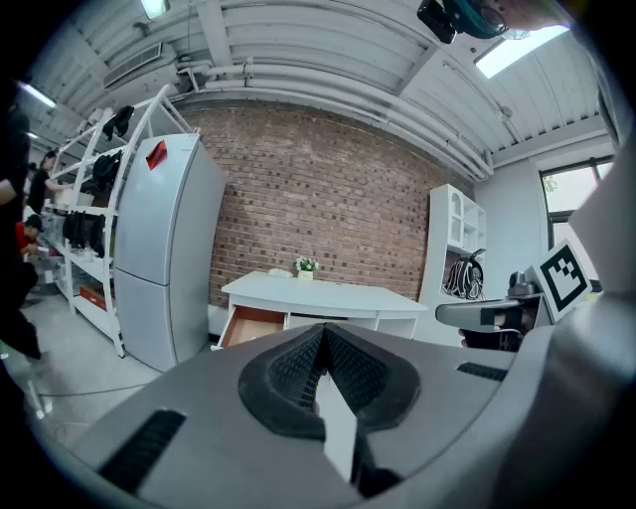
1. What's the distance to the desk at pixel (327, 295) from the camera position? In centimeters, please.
87 cm
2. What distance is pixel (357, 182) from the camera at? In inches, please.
54 in
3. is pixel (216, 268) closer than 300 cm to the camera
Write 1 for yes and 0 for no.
1
